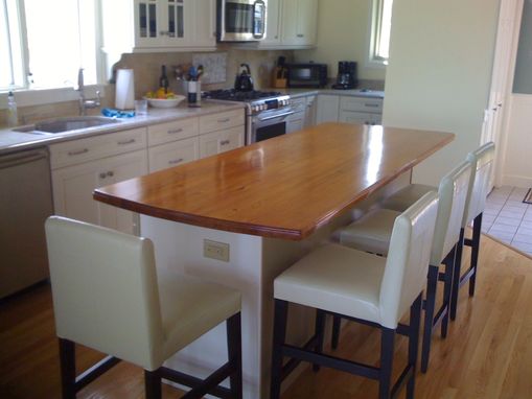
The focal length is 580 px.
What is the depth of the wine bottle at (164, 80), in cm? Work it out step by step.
Edges: (164, 64), (164, 93)
Real size ≈ 23.6 cm
Size in the image = 93 - 64 = 29 px
Distance = focal length * real size / size in the image = 580 * 23.6 / 29 = 472.0 cm
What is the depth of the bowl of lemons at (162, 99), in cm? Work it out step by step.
Edges: (146, 94), (180, 104)
Real size ≈ 27.8 cm
Size in the image = sqrt((180 - 146)^2 + (104 - 94)^2) = 35 px
Distance = focal length * real size / size in the image = 580 * 27.8 / 35 = 460.7 cm
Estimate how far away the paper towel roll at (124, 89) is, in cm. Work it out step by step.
Edges: (124, 68), (124, 110)
Real size ≈ 30.7 cm
Size in the image = 110 - 68 = 42 px
Distance = focal length * real size / size in the image = 580 * 30.7 / 42 = 424.0 cm
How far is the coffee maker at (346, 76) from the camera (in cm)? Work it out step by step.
Edges: (345, 60), (345, 89)
Real size ≈ 31.9 cm
Size in the image = 89 - 60 = 29 px
Distance = focal length * real size / size in the image = 580 * 31.9 / 29 = 638.0 cm
